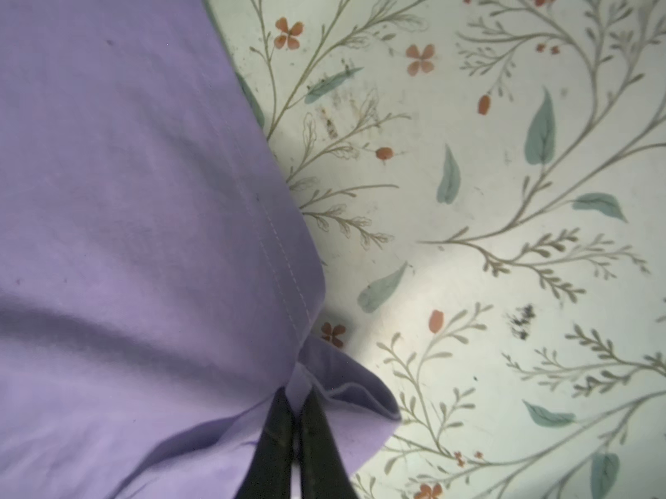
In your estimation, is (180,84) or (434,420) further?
(434,420)

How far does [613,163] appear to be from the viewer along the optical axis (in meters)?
0.150

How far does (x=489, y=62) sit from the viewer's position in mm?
138

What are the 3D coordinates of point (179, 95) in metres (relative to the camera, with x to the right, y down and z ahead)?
(-0.071, -0.067, 0.120)

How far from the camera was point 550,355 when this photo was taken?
0.534 feet

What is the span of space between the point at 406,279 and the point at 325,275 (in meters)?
0.041

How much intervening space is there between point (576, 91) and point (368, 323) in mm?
141

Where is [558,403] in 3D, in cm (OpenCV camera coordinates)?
(11.8, 7.7, 16.7)

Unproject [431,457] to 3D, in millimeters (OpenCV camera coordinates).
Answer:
(54, 109, 167)

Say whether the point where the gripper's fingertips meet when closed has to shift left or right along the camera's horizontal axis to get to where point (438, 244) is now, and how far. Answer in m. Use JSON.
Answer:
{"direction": "right", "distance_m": 0.065}

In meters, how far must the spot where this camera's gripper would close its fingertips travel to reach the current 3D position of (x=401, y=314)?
0.077

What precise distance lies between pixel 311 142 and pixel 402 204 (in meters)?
0.053

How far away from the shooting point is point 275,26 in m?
0.126

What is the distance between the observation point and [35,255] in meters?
0.108

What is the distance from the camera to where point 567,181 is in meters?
0.149

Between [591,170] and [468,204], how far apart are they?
58 millimetres

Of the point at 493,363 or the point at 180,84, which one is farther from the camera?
the point at 493,363

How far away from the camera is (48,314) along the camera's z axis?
4.30 inches

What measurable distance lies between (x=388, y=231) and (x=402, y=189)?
0.020 meters

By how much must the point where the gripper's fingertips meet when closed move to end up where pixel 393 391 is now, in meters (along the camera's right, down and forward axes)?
(0.044, 0.023, 0.063)

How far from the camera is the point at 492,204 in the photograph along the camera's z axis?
0.148 m

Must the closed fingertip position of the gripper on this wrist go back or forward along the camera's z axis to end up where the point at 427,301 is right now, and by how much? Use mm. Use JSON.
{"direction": "forward", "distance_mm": 58}

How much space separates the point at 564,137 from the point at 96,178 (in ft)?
0.708

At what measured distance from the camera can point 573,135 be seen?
0.146 meters

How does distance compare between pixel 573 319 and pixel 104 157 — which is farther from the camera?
pixel 573 319
